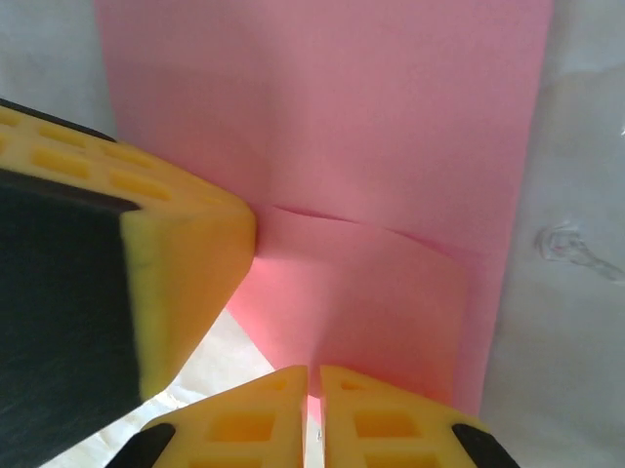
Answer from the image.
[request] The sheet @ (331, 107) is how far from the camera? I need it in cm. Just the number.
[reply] 7.5
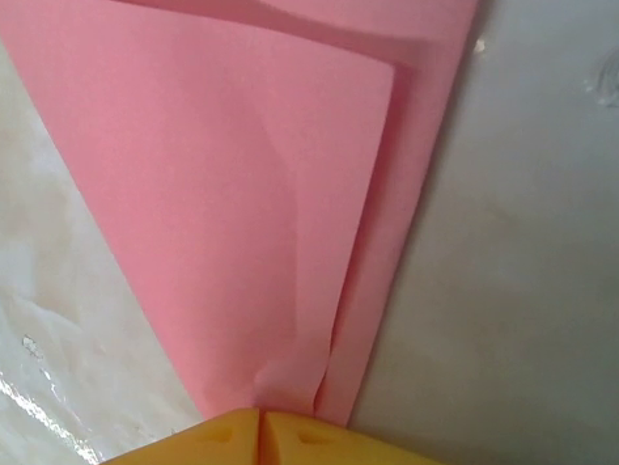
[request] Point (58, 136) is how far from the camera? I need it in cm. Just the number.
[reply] 9.0
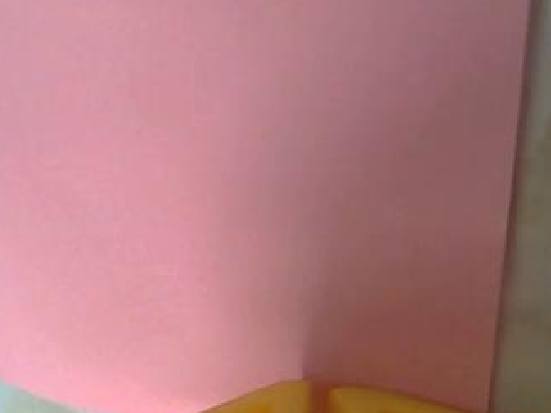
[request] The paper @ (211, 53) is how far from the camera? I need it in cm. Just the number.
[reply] 7.5
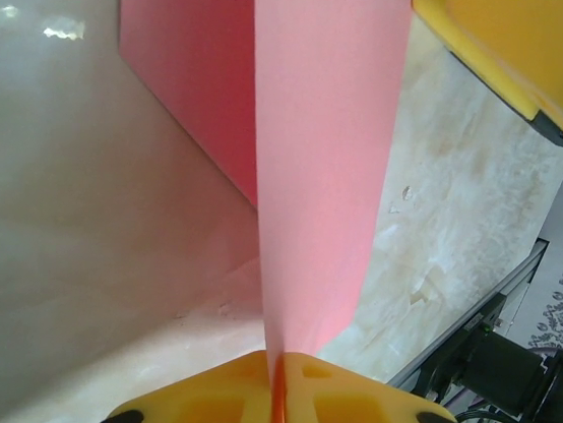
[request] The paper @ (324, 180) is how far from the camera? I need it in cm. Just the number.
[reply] 11.5
